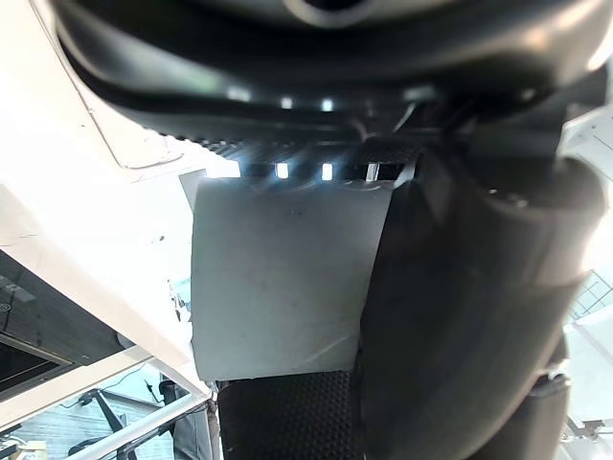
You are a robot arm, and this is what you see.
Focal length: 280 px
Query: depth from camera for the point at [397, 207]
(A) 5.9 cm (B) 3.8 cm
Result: (A) 5.9 cm
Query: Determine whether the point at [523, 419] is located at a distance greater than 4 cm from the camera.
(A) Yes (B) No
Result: (A) Yes
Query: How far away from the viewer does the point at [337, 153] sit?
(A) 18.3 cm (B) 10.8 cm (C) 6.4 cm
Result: (C) 6.4 cm
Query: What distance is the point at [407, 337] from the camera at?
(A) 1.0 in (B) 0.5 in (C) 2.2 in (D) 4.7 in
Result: (C) 2.2 in
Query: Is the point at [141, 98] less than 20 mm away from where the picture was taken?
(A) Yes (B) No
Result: (B) No
